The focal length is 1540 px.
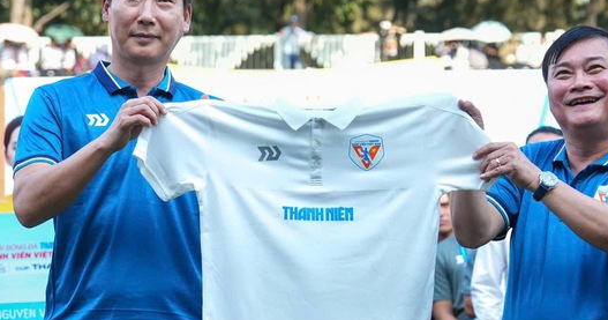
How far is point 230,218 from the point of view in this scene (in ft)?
13.8

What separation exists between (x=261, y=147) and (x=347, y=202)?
0.95ft

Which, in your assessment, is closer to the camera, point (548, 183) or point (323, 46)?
point (548, 183)

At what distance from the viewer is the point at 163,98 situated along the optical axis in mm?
4285

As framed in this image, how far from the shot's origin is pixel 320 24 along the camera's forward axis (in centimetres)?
4271

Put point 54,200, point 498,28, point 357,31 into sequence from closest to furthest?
1. point 54,200
2. point 498,28
3. point 357,31

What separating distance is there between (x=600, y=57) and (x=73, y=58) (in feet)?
94.0

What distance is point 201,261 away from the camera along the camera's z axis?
4.21m

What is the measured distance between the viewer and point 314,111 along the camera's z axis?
169 inches

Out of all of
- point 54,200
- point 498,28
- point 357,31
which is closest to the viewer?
point 54,200

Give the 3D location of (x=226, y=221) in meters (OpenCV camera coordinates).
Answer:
(-0.21, 0.17, 4.21)

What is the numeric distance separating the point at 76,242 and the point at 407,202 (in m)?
0.92

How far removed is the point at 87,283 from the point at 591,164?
147 centimetres

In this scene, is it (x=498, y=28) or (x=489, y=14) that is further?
(x=489, y=14)

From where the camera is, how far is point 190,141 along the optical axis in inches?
163

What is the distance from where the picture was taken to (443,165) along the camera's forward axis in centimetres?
427

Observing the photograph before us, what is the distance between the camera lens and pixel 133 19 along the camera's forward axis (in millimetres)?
4126

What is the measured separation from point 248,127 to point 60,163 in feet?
1.93

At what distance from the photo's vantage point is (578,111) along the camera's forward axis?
4314 millimetres

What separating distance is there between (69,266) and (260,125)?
648 mm

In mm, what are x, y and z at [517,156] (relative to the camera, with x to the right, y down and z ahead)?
(556, -9, 4020)

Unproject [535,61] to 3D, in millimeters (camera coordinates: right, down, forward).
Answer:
(4717, -1993, 31466)

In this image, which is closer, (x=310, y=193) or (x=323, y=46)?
(x=310, y=193)
